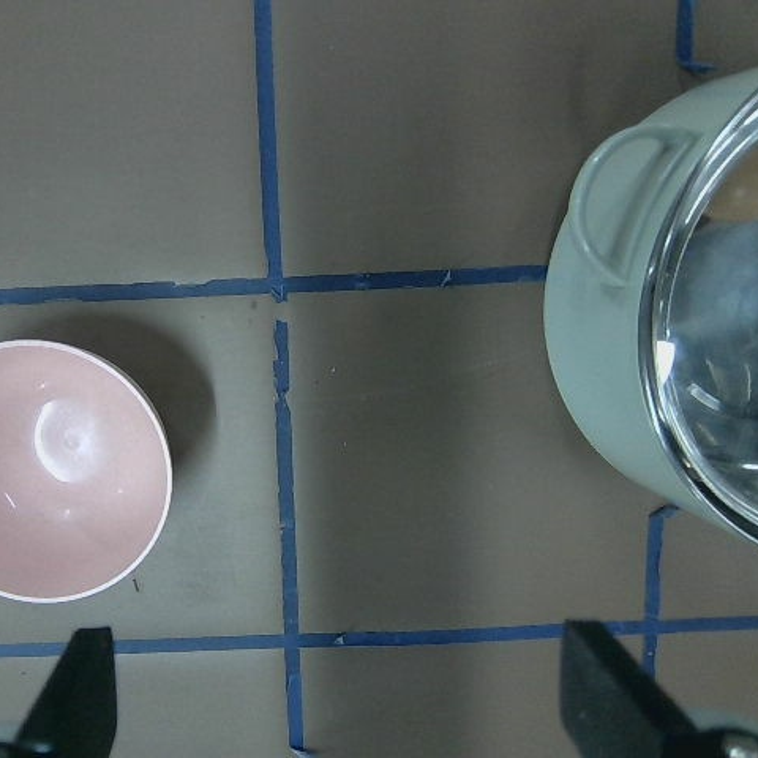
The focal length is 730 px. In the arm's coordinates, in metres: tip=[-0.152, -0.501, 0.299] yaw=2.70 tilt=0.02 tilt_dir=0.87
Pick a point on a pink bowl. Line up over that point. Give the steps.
Pink bowl: at (38, 474)
Spot straight below the gripper: (301, 409)
Error right in the picture ≈ -0.165 m
Error up in the picture ≈ -0.037 m
Picture right, in the arm's axes = (cos(yaw), sin(yaw)) = (cos(2.70), sin(2.70)) = (-0.904, 0.427)
Picture up, in the arm's axes = (-sin(yaw), cos(yaw)) = (-0.427, -0.904)
Move = error right * picture right + error up * picture up = -0.165 * (-0.904, 0.427) + (-0.037) * (-0.427, -0.904) = (0.165, -0.037) m
Target = tip + move = (-0.152, -0.501) + (0.165, -0.037) = (0.013, -0.538) m
Length of the move = sqrt(0.165^2 + (-0.037)^2) = 0.169 m
Already lined up (within 0.02 m)? 0.169 >= 0.02, so no
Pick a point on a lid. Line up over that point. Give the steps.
Lid: at (711, 296)
Spot straight below the gripper: (301, 409)
Error right in the picture ≈ 0.225 m
Error up in the picture ≈ 0.068 m
Picture right, in the arm's axes = (cos(yaw), sin(yaw)) = (cos(2.70), sin(2.70)) = (-0.904, 0.427)
Picture up, in the arm's axes = (-sin(yaw), cos(yaw)) = (-0.427, -0.904)
Move = error right * picture right + error up * picture up = 0.225 * (-0.904, 0.427) + 0.068 * (-0.427, -0.904) = (-0.232, 0.035) m
Target = tip + move = (-0.152, -0.501) + (-0.232, 0.035) = (-0.384, -0.466) m
Length of the move = sqrt((-0.232)^2 + 0.035^2) = 0.235 m
Already lined up (within 0.02 m)? 0.235 >= 0.02, so no
